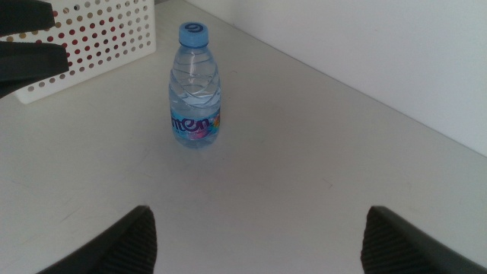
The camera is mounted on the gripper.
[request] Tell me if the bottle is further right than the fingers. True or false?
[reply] false
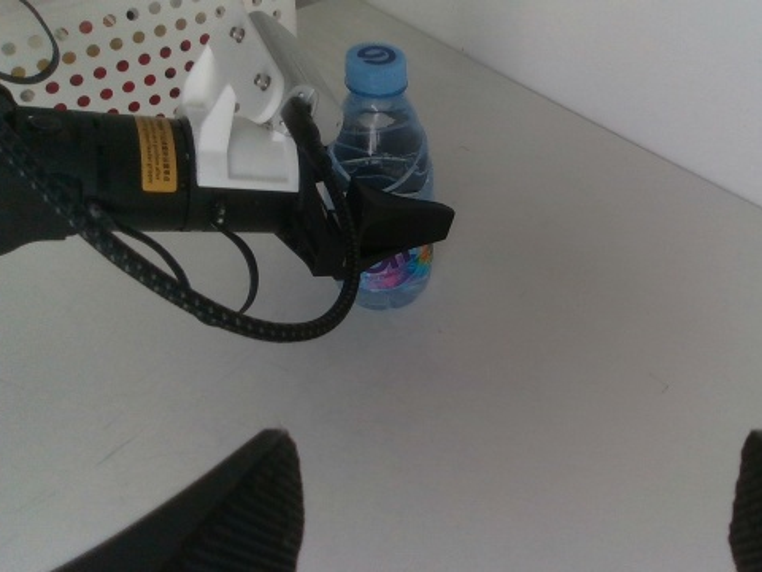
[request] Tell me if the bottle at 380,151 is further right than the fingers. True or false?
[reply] false
